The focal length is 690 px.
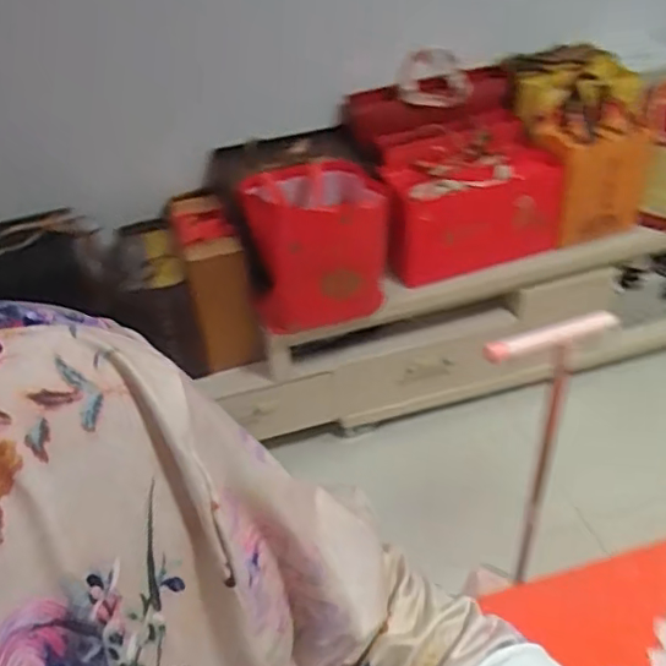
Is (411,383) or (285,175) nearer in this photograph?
(285,175)

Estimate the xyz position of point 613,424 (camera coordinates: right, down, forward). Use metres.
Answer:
(0.736, 0.239, 1.807)

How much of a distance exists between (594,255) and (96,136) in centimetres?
130.1

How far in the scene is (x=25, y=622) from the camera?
0.630 feet

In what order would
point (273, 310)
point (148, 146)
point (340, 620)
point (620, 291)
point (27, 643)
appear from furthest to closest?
1. point (620, 291)
2. point (148, 146)
3. point (273, 310)
4. point (340, 620)
5. point (27, 643)

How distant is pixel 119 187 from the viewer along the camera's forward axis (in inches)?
69.84

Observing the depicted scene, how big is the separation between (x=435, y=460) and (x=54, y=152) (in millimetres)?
1275

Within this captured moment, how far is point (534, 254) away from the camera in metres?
1.65

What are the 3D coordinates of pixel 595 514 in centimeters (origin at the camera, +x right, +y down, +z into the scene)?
(63.9, 44.2, 167.8)

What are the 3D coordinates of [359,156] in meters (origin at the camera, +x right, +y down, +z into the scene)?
(0.067, -0.447, 1.751)

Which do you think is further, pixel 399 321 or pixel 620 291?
pixel 620 291

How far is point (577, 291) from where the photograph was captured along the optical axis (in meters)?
1.83

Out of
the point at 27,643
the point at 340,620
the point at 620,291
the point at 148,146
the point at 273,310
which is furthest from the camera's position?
the point at 620,291

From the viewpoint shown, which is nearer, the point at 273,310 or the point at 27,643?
the point at 27,643

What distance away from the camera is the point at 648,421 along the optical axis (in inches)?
71.38

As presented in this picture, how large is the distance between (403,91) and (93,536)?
162.4 cm

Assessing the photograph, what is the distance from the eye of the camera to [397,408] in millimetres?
1763

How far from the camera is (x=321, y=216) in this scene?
1381mm

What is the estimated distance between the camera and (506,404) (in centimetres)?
189.3

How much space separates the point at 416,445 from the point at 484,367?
292 mm

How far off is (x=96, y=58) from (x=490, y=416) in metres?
1.41

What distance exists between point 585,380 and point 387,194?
850 mm

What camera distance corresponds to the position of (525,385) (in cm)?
189.1
